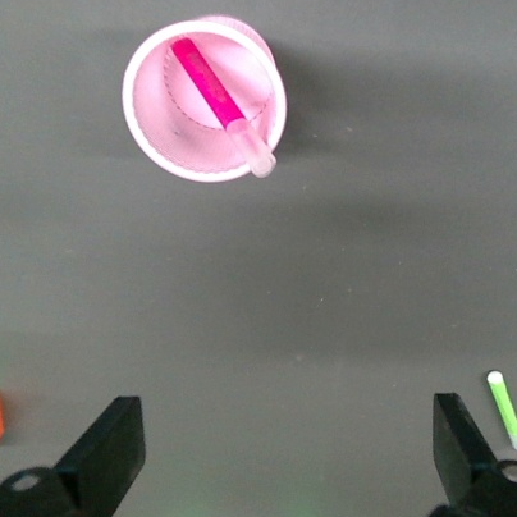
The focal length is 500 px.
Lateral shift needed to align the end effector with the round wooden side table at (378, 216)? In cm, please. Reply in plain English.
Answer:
This image doesn't seem to have a round wooden side table in it.
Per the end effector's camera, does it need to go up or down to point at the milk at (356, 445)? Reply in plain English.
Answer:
The camera can't see the milk from here.
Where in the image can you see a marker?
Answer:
(211, 94)
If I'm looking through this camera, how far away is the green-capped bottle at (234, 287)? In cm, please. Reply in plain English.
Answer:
I can't find the green-capped bottle in this picture.
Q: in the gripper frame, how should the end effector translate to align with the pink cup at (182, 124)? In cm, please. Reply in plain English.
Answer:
8.8 centimeters to the left and 12.6 centimeters up to line up with the pink cup at (182, 124).
